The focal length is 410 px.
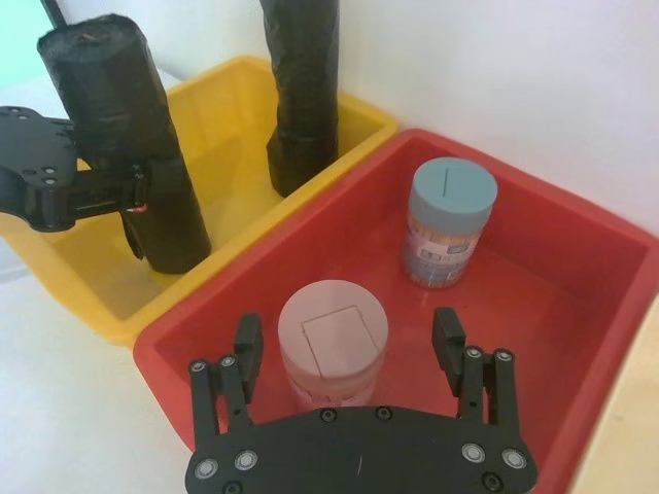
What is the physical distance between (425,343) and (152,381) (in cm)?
16.3

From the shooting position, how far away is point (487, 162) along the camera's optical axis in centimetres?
27.5

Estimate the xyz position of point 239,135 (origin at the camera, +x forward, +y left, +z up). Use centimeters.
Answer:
(40.4, 9.2, 11.2)

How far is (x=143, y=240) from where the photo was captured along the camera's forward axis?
0.267 m

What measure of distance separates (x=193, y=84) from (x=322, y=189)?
18.2 cm

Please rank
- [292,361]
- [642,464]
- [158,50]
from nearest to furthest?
1. [292,361]
2. [642,464]
3. [158,50]

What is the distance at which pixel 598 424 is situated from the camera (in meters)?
0.159

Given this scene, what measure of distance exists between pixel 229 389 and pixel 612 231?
0.228m

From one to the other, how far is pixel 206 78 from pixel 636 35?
0.310 metres

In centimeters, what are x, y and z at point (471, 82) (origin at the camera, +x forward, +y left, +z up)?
(26.6, -9.2, 10.9)

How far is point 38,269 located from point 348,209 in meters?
0.184

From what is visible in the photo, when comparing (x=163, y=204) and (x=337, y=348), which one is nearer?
(x=337, y=348)

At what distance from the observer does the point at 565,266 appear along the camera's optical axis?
10.55 inches

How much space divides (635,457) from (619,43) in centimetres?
21.9

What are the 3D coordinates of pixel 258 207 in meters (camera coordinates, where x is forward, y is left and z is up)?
(0.344, 0.061, 0.034)

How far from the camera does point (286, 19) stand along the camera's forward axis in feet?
0.775

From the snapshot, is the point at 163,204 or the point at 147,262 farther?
the point at 147,262

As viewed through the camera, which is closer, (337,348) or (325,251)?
(337,348)

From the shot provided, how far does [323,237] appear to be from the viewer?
266 mm

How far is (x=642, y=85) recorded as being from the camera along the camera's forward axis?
20.5 cm

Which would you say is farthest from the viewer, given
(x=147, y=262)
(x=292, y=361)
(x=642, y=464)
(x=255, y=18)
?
(x=255, y=18)

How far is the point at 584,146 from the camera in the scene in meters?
0.242

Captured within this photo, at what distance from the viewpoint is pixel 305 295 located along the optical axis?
190mm
